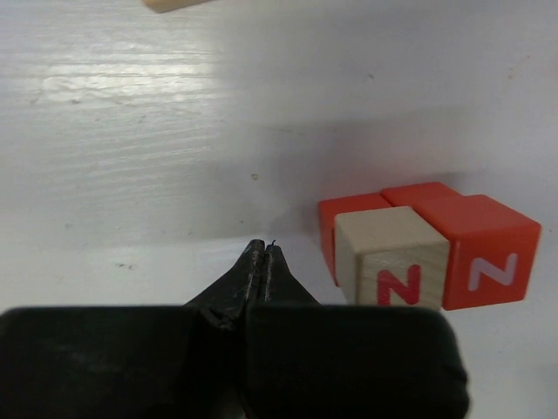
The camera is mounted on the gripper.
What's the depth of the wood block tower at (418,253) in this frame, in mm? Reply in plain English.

About 105 millimetres from the camera.

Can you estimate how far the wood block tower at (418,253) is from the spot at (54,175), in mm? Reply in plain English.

The distance is about 147 millimetres.

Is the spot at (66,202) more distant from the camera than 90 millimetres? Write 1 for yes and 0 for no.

1

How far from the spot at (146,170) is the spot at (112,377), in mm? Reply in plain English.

I get 129 millimetres.

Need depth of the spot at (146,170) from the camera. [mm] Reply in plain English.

Approximately 147 millimetres.

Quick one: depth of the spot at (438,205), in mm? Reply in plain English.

The camera is 126 millimetres from the spot at (438,205).

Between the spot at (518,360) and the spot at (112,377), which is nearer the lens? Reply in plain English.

That would be the spot at (112,377).

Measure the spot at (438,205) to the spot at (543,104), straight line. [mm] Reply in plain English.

80 millimetres

